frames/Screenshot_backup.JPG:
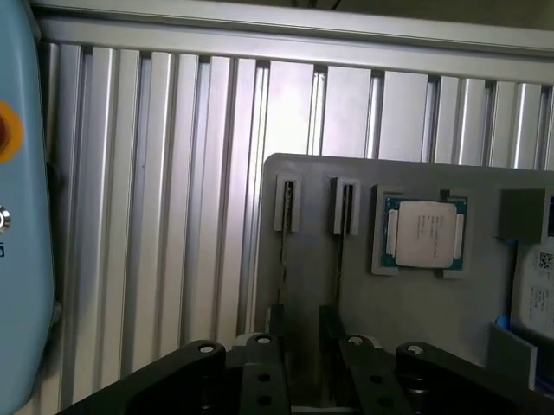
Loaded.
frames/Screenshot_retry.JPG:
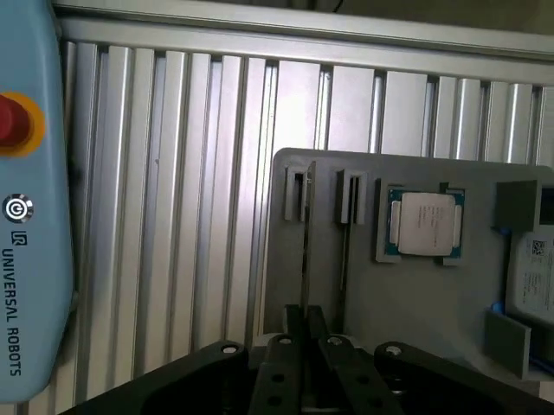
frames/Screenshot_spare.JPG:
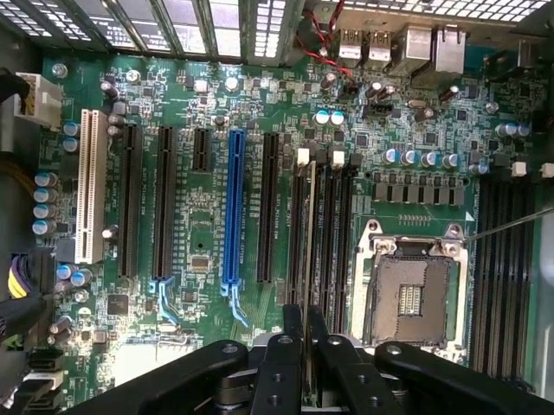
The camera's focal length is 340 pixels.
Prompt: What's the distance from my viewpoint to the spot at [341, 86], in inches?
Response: approx. 8.1 inches

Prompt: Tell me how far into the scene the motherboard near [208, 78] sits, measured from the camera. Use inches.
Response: approx. 8.1 inches

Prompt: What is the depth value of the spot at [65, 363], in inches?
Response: approx. 7.9 inches

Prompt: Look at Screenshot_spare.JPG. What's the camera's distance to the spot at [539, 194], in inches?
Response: approx. 8.9 inches

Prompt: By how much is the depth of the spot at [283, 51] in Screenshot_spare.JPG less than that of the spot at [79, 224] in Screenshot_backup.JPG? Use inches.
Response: 1.7 inches

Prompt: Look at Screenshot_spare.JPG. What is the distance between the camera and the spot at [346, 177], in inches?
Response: approx. 8.2 inches

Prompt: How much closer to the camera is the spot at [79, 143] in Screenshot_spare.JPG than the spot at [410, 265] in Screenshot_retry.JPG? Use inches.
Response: 1.9 inches

